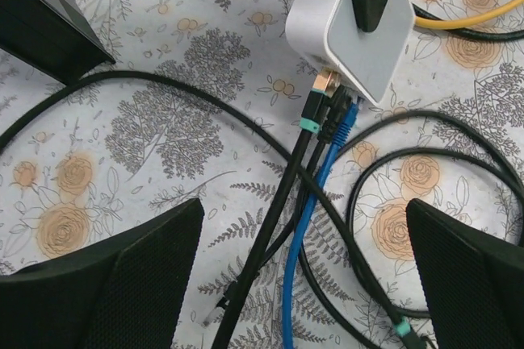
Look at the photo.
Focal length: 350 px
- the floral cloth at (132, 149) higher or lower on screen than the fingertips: higher
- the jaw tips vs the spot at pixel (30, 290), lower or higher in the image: higher
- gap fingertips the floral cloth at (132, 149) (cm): 17
